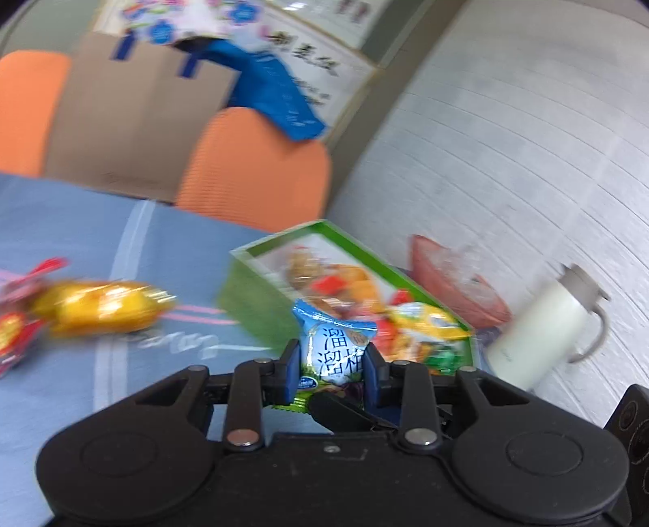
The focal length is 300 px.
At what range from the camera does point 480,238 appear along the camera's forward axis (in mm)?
683

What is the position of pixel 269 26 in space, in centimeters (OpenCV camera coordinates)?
(-19.4, -75.9, 66.2)

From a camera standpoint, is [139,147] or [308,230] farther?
[139,147]

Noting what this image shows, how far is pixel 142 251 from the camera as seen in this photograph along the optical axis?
0.277 metres

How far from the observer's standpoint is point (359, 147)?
1067 mm

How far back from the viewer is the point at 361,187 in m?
1.073

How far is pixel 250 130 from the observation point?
23.42 inches

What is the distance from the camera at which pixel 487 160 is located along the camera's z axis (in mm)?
684

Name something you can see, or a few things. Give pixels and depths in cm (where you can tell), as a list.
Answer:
- white jug (540, 333): 42.9 cm
- blue tablecloth (61, 227)
- yellow wrapped snack (102, 310): 15.8 cm
- open green snack box (248, 296): 26.3 cm
- cardboard bag (134, 121): 50.5 cm
- reddish bowl (458, 283)

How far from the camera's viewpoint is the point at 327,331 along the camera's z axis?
14.9 centimetres

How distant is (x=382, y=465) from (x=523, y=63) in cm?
100.4

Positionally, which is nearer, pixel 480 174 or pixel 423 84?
pixel 480 174

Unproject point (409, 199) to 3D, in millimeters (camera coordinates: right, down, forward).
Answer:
(231, -237, 884)

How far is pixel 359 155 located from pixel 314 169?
0.443 m

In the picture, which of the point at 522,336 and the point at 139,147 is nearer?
the point at 522,336

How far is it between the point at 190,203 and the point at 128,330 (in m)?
0.469

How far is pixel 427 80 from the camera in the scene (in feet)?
2.851

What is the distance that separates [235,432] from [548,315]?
21.22 inches
